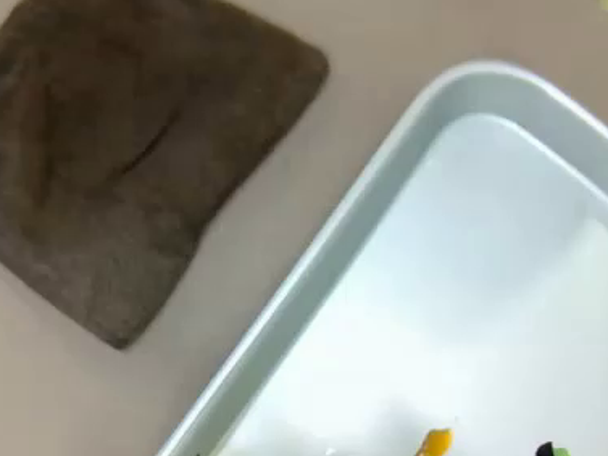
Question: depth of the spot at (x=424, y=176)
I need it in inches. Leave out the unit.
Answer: 10.5

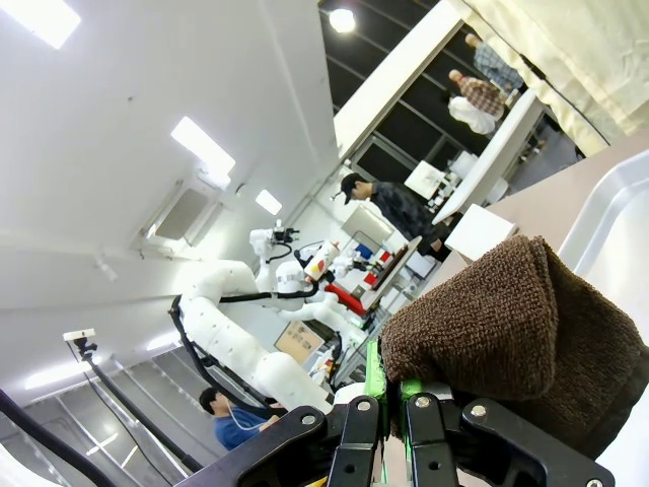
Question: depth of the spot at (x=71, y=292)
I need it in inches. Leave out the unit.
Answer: 90.9

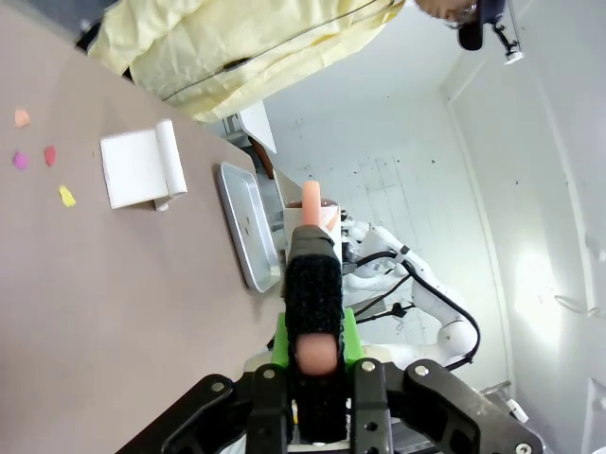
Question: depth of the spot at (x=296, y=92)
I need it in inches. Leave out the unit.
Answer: 137.2

